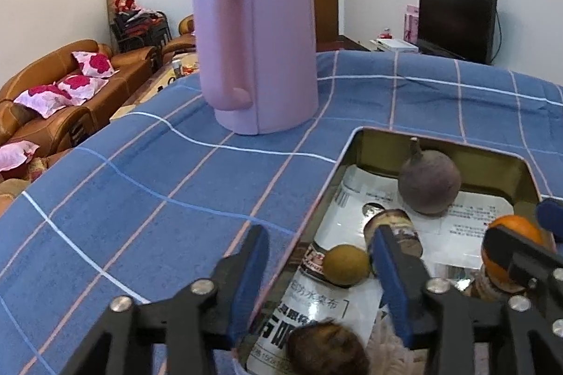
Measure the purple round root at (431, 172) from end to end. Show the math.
True span ≈ 4.8 cm
Edge pixels: (414, 211), (441, 151)
Apparent span = √((441 − 414)² + (211 − 151)²) = 66 px
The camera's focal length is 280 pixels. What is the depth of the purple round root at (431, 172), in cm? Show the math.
Depth = focal length × true span / apparent span = 280 × 4.8 / 66 = 20.4 cm
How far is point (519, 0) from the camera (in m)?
1.09
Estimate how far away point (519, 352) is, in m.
0.04
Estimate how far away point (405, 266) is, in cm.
8.7
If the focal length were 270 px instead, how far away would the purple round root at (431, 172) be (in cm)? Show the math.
Depth = focal length × true span / apparent span = 270 × 4.8 / 66 = 19.6 cm
